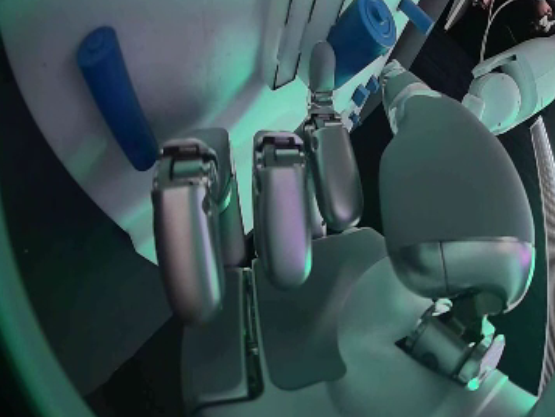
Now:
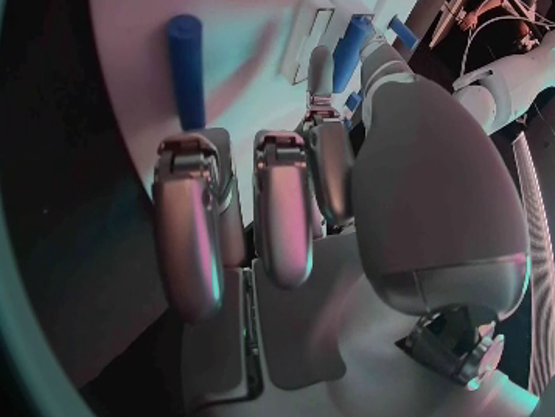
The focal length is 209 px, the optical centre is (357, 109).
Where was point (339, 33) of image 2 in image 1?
[329, 19]
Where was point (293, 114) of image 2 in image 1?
[286, 116]
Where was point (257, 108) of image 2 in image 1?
[235, 117]
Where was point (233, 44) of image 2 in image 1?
[183, 49]
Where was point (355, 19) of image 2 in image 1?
out of view
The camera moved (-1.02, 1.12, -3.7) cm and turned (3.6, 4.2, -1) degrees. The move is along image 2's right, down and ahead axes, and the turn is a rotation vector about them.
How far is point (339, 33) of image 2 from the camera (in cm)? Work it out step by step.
Same point in image 1: (329, 19)
Lens distortion: too large to triangulate
Depth by eye ≈ 15.9 cm
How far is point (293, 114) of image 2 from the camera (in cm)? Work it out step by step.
Same point in image 1: (286, 116)
Lens distortion: small
Without the rotation = (286, 116) rotated by (-3.6, -4.2, 1) degrees = (268, 128)
Disparity in x = 268 - 293 = -25 px
Pixels from centre = 268 - 357 = -89 px
Depth = (focal length * move right - pixels from centre * move ahead) / disparity = (209 * (-1.02) - (-89) * (-3.7)) / (-25) = (-213.18 - 329.3) / (-25) = -542.48 / (-25) = 21.7 cm
